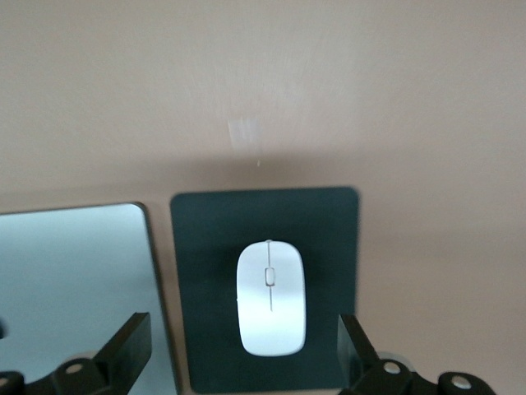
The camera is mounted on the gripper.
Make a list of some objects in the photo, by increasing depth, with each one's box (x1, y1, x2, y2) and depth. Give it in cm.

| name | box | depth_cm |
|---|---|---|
| white computer mouse | [237, 240, 306, 356] | 27.2 |
| dark green mouse pad | [171, 188, 358, 393] | 27.7 |

